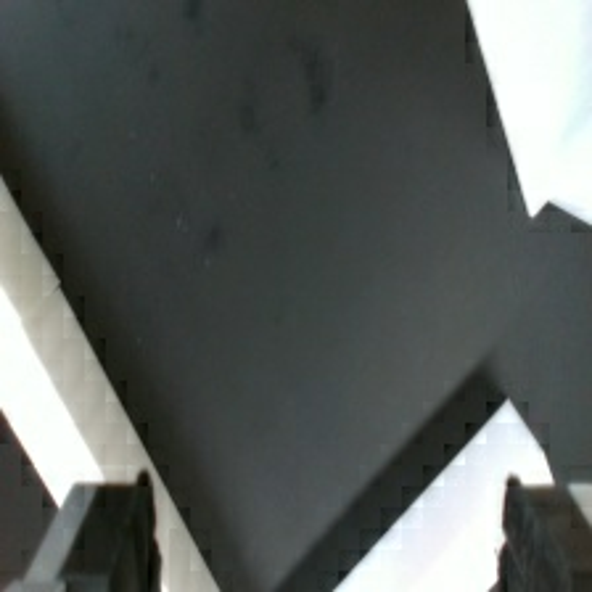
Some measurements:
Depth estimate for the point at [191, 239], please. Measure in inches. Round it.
About 7 inches
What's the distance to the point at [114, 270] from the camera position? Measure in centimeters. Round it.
About 19 centimeters
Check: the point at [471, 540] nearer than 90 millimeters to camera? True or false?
False
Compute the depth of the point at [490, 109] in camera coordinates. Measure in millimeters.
About 185 millimeters
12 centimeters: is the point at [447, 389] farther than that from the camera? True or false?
True
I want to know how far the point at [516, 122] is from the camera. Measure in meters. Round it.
About 0.18 meters
